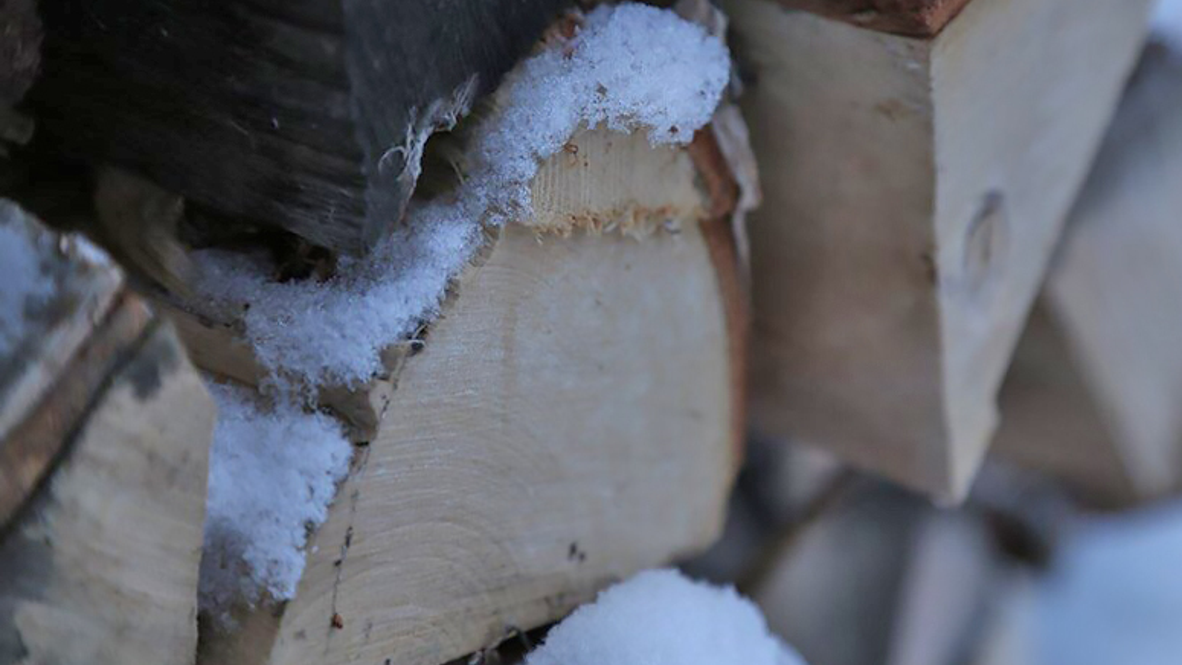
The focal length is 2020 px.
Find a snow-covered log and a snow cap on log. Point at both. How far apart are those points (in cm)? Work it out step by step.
Snow-covered log: pixel (931, 170), depth ≈ 45.1 cm
Snow cap on log: pixel (494, 191), depth ≈ 39.8 cm
Gap in the image plane ≈ 9.1 cm
Depth gap = 45.1 − 39.8 = 5.3 cm
Distance = √(gap in the image plane² + depth gap²) = √(9.1² + 5.3²) = 10.5 cm
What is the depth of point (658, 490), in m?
0.486
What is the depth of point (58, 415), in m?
0.342
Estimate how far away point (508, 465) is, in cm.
42.7
